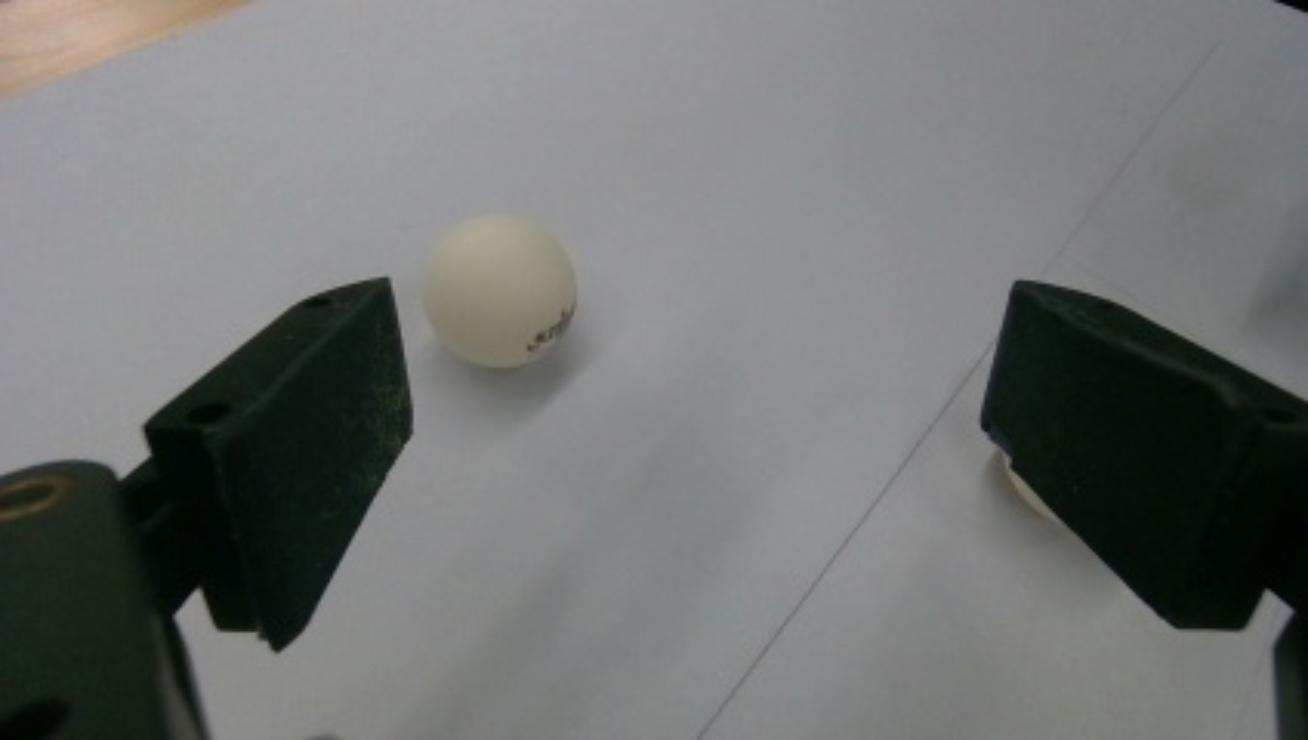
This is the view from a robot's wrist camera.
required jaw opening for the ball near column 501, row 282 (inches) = 1.5
